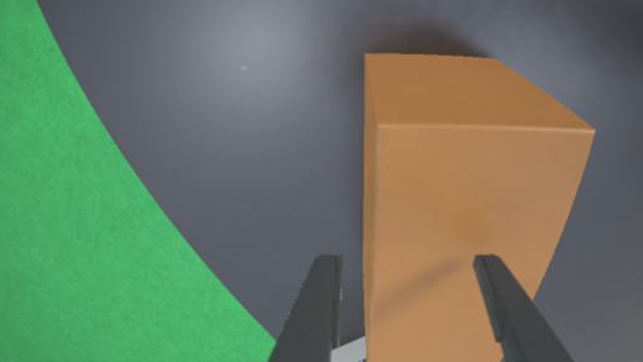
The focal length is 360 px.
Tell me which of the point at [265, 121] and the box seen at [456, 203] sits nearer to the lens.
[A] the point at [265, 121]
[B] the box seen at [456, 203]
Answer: B
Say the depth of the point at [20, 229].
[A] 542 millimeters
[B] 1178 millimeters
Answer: B
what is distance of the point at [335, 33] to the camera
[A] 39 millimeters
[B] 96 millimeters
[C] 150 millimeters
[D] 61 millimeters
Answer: C
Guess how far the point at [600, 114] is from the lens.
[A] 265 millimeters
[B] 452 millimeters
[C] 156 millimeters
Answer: C
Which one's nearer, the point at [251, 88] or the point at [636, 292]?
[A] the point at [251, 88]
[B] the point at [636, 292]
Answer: A
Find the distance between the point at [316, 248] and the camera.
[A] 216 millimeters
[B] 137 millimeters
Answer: A
